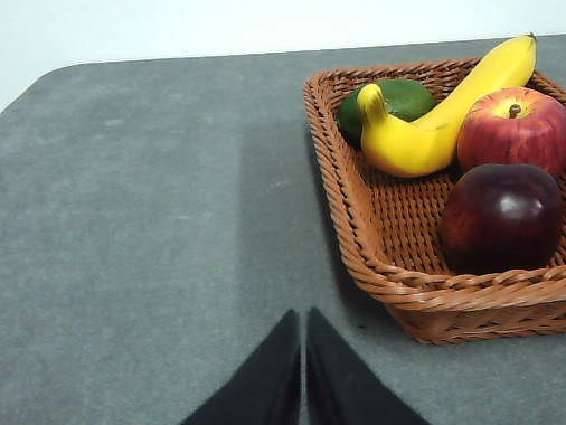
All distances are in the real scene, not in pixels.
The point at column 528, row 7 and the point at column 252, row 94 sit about 417 millimetres from each other.
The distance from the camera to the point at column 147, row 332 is 284 millimetres.
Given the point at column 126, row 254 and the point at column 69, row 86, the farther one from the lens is the point at column 69, row 86.
